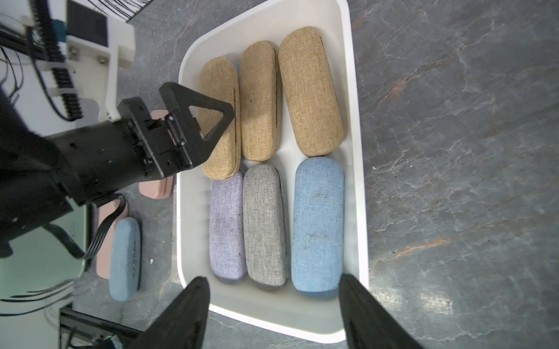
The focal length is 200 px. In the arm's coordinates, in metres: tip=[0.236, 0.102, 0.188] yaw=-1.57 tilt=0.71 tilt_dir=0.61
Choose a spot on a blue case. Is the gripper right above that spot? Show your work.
Blue case: pixel (317, 244)
Where the gripper would land: (331, 234)
Offset right in the picture ≈ -0.016 m
Offset up in the picture ≈ -0.011 m
Picture right, in the arm's axes = (cos(yaw), sin(yaw)) = (cos(-1.57), sin(-1.57)) = (0.001, -1.000)
Picture up, in the arm's axes = (-sin(yaw), cos(yaw)) = (1.000, 0.001)
Move = offset right · picture right + offset up · picture up = -0.016 · (0.001, -1.000) + (-0.011) · (1.000, 0.001) = (-0.011, 0.016) m
New position = tip + move = (0.236, 0.102) + (-0.011, 0.016) = (0.225, 0.118) m
Length of the move = √((-0.011)² + 0.016²) = 0.019 m
Lined up (within 0.02 m)? 0.019 < 0.02, so yes
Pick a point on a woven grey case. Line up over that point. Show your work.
Woven grey case: pixel (263, 198)
Where the gripper would land: (331, 234)
Offset right in the picture ≈ -0.086 m
Offset up in the picture ≈ 0.037 m
Picture right, in the arm's axes = (cos(yaw), sin(yaw)) = (cos(-1.57), sin(-1.57)) = (0.001, -1.000)
Picture up, in the arm's axes = (-sin(yaw), cos(yaw)) = (1.000, 0.001)
Move = offset right · picture right + offset up · picture up = -0.086 · (0.001, -1.000) + 0.037 · (1.000, 0.001) = (0.037, 0.086) m
New position = tip + move = (0.236, 0.102) + (0.037, 0.086) = (0.273, 0.188) m
Length of the move = √(0.037² + 0.086²) = 0.094 m
Lined up already (within 0.02 m)? 0.094 ≥ 0.02, so no
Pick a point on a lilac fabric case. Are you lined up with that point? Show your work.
Lilac fabric case: pixel (228, 264)
Where the gripper would land: (331, 234)
Offset right in the picture ≈ -0.143 m
Offset up in the picture ≈ -0.051 m
Picture right, in the arm's axes = (cos(yaw), sin(yaw)) = (cos(-1.57), sin(-1.57)) = (0.001, -1.000)
Picture up, in the arm's axes = (-sin(yaw), cos(yaw)) = (1.000, 0.001)
Move = offset right · picture right + offset up · picture up = -0.143 · (0.001, -1.000) + (-0.051) · (1.000, 0.001) = (-0.051, 0.143) m
New position = tip + move = (0.236, 0.102) + (-0.051, 0.143) = (0.185, 0.245) m
Length of the move = √((-0.051)² + 0.143²) = 0.152 m
Lined up (within 0.02 m)? 0.152 ≥ 0.02, so no
